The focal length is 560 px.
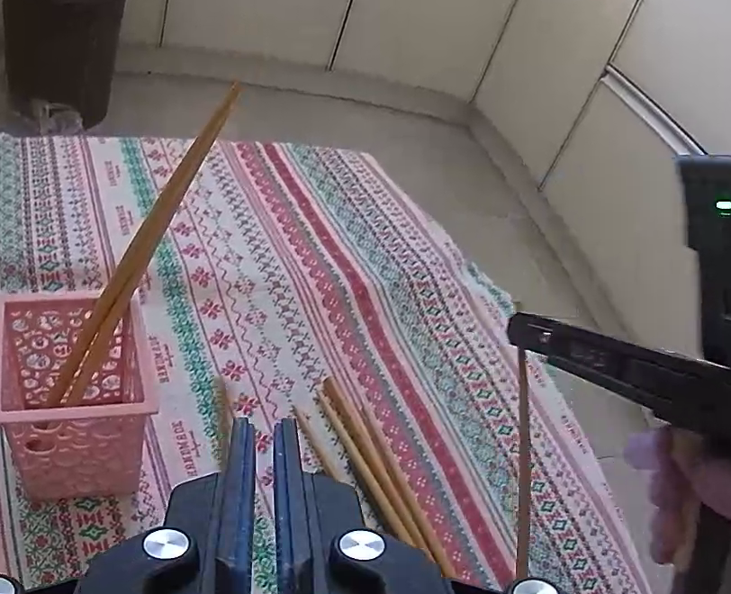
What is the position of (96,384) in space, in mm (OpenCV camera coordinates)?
(-161, 54, 305)

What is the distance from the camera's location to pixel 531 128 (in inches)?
47.83

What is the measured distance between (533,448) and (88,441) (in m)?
0.338

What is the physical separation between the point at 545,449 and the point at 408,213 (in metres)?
0.284

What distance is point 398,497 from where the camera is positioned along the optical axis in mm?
356

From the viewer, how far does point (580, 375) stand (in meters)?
0.206

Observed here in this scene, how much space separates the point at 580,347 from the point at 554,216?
40.47 inches

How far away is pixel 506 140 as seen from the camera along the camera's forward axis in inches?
51.43

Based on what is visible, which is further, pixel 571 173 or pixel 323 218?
pixel 571 173

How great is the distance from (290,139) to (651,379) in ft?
3.527

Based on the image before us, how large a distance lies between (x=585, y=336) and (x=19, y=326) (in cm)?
27.1

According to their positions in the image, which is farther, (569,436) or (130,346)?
(569,436)

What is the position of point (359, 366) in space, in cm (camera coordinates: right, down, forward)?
(-0.4, 5.4, 42.7)

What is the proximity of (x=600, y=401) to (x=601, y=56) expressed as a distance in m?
0.669

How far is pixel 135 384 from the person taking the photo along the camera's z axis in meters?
0.252

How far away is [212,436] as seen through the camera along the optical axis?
343 millimetres

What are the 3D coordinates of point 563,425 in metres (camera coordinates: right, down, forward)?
(0.177, 0.110, 0.460)

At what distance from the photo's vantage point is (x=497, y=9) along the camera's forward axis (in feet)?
4.039

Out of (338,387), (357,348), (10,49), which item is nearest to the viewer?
(338,387)

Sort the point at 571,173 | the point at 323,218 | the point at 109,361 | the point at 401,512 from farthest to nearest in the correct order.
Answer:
the point at 571,173, the point at 323,218, the point at 401,512, the point at 109,361

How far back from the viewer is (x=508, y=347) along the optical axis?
19.83 inches

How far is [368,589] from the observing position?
7.5 cm

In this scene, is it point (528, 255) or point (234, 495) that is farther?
point (528, 255)
